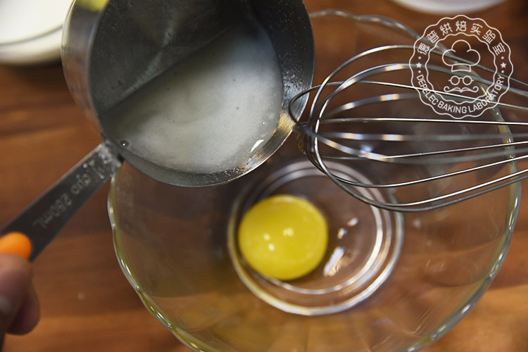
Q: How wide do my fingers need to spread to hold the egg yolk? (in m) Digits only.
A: 0.042
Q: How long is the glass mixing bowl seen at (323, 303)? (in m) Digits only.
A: 0.165
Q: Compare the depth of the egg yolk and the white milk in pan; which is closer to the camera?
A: white milk in pan
